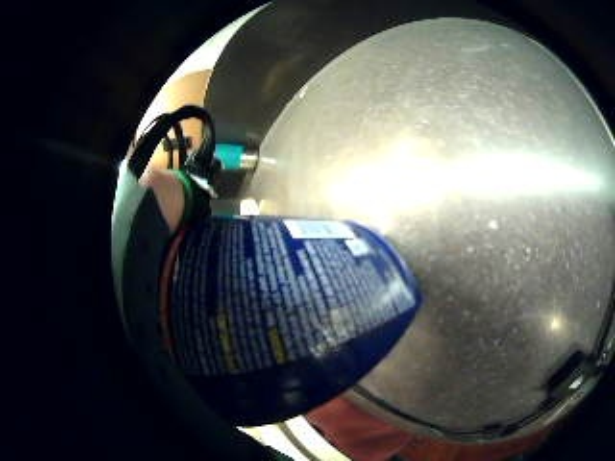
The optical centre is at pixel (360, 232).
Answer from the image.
| 3D distance between pixel x=377, y=102 and pixel x=454, y=177 (centimeters) | 11.3 |
| 3D distance between pixel x=233, y=150 and pixel x=412, y=187 (centimeters) | 45.3 |
| 3D distance between pixel x=231, y=160 and pixel x=425, y=171 (centimeters) | 45.8 |
| more distant of pixel x=321, y=196 / pixel x=454, y=177 | pixel x=321, y=196 |
| pixel x=377, y=102 camera distance (centimeters) | 12.5 |
